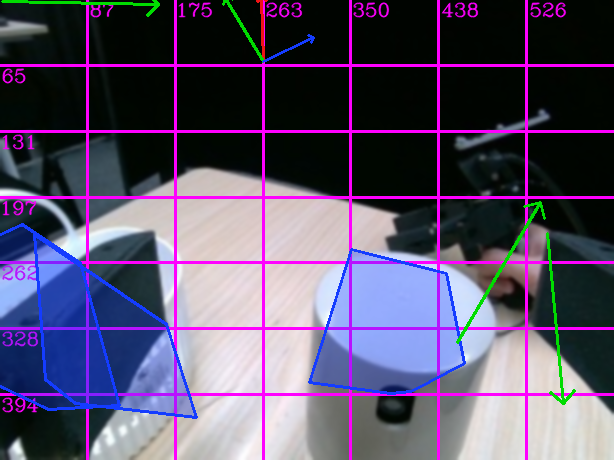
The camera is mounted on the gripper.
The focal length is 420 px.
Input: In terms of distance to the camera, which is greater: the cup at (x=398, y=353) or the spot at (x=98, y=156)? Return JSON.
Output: {"result": "spot at (x=98, y=156)"}
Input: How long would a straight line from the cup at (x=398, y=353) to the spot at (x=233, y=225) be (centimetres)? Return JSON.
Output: {"result_cm": 43.3}
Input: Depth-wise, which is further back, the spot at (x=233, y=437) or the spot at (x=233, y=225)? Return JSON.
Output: {"result": "spot at (x=233, y=225)"}
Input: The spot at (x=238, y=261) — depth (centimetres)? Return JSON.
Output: {"result_cm": 46.1}
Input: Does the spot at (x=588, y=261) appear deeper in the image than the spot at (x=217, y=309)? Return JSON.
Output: {"result": false}
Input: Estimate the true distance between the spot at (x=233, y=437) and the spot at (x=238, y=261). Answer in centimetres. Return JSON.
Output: {"result_cm": 20.9}
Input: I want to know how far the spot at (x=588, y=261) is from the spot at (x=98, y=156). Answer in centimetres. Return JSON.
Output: {"result_cm": 267.1}
